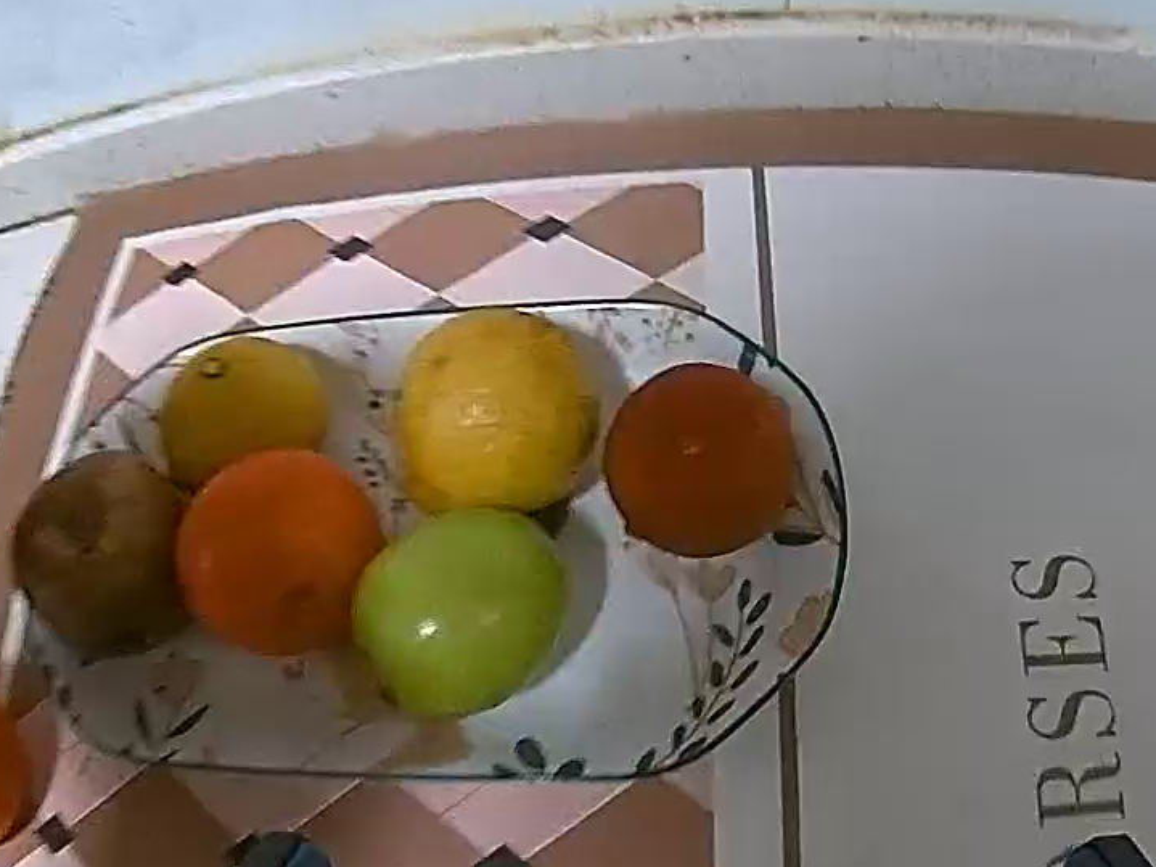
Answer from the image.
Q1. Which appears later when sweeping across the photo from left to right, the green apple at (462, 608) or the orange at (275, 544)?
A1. the green apple

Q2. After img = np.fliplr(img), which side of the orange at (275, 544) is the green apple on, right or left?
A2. left

